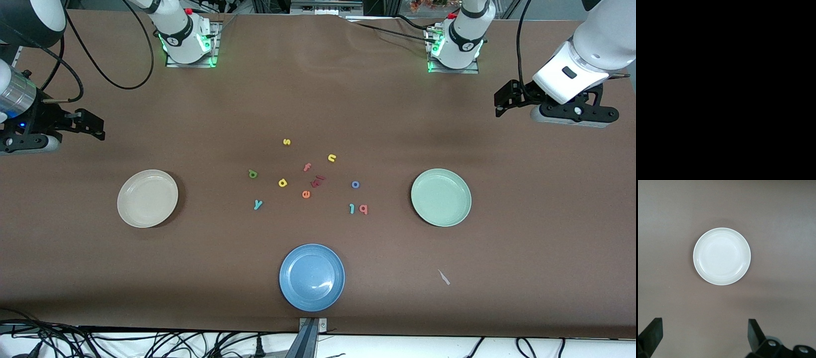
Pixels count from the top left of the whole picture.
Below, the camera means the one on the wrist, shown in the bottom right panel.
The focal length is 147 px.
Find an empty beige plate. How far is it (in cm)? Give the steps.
Location: (722, 256)
Opposite edges: (693, 256), (751, 256)
Span in the image = 751 - 693 = 58 px
True span ≈ 20.0 cm
Distance = focal length · true span / span in the image = 147 · 20.0 / 58 = 50.7 cm
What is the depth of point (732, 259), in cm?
52.3
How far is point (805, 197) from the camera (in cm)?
49.7
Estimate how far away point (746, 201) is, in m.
0.495
